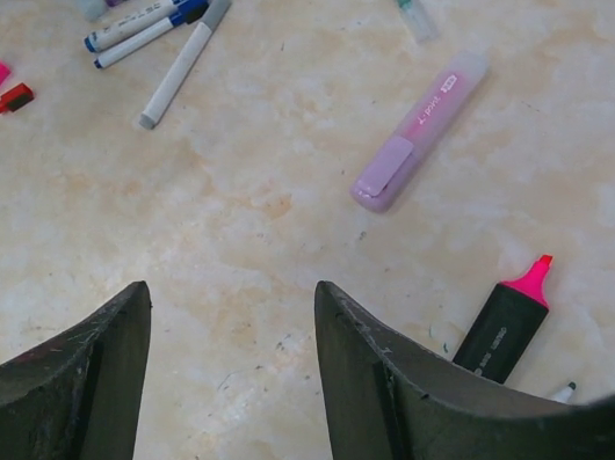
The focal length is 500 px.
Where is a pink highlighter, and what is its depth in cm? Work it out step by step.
Position in the image: (384, 179)
Edges: (405, 118), (436, 141)
Apparent size = sqrt((436 - 405)^2 + (141 - 118)^2) = 39 px
Actual size: about 2.3 cm
Depth = focal length * actual size / apparent size = 500 * 2.3 / 39 = 29.5 cm
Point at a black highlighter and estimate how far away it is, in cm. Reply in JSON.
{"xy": [514, 312], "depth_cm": 25.6}
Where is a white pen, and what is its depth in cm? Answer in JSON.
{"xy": [207, 26], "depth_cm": 38.8}
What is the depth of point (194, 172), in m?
0.357
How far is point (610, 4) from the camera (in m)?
0.310
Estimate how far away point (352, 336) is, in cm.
10.2
